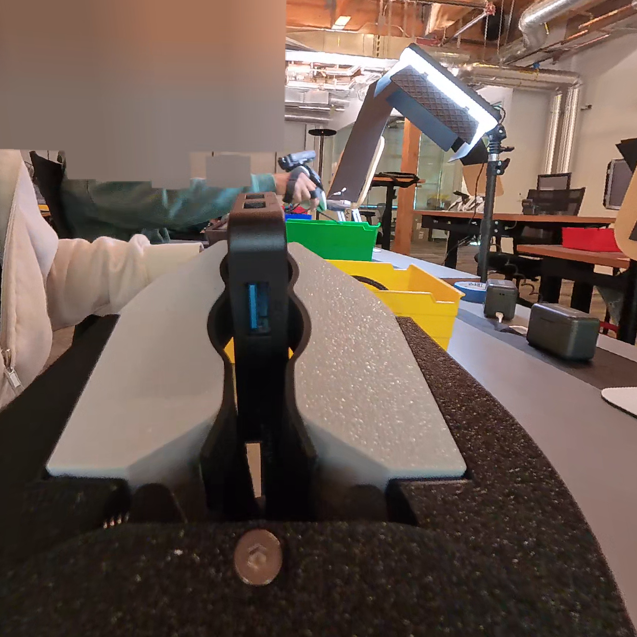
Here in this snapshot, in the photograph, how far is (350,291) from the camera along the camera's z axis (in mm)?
105

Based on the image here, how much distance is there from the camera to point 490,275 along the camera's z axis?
15.525 ft

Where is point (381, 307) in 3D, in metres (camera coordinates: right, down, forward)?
(0.014, -0.004, 0.102)

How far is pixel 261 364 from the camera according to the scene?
10.1 cm

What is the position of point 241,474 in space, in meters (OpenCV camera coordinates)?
(-0.019, 0.036, 0.099)

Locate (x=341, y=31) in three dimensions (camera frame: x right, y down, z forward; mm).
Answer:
(255, -3385, 4535)

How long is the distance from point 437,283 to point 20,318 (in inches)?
18.00

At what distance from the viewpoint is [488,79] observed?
500.4cm

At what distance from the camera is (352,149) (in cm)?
141.0

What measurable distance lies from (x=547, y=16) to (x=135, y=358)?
17.115 feet

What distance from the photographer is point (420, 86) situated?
0.916 metres

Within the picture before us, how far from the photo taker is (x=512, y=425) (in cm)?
7.9

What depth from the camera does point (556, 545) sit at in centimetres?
6.4

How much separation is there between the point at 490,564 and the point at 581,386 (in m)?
0.535

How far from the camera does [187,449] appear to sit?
68 mm
